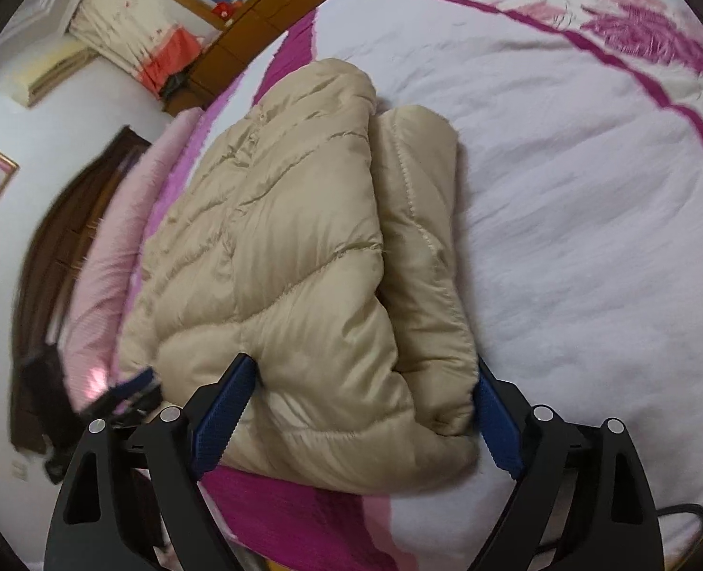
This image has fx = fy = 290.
jacket visible?

Yes.

I want to know how far pixel (398, 255) is from the camera. (Unit: centimetres) Just the number.

9.8

Depth to pixel (319, 145), please. (Unit: centimetres) Just the number.

10.9

